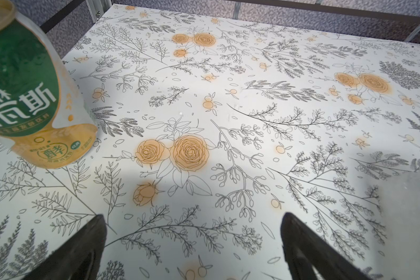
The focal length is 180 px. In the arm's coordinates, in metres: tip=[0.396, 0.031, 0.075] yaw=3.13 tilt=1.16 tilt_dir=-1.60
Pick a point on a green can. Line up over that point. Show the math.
Green can: pixel (3, 78)
Going straight down, the gripper lands at: (187, 238)
Gap right in the image ≈ -0.103 m
Gap up in the image ≈ 0.056 m
Image right, in the arm's axes = (cos(yaw), sin(yaw)) = (cos(3.13), sin(3.13)) = (-1.000, 0.012)
Image up, in the arm's axes = (-sin(yaw), cos(yaw)) = (-0.012, -1.000)
Move = gap right × image right + gap up × image up = -0.103 × (-1.000, 0.012) + 0.056 × (-0.012, -1.000) = (0.102, -0.057) m
Target = tip + move = (0.396, 0.031) + (0.102, -0.057) = (0.498, -0.026) m
Length of the move = √(0.102² + (-0.057)²) = 0.117 m
Lined up to begin with (within 0.02 m)? 0.117 ≥ 0.02, so no
